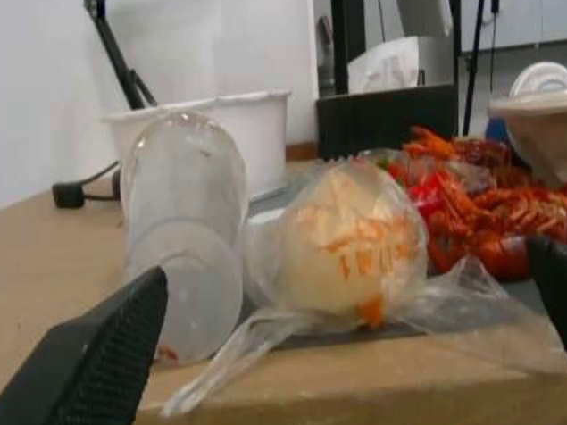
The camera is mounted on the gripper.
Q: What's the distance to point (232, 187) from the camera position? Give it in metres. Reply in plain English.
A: 0.26 m, roughly.
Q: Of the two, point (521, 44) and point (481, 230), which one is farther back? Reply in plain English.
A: Point (521, 44).
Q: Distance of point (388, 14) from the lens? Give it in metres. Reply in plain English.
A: About 2.67 m from the camera.
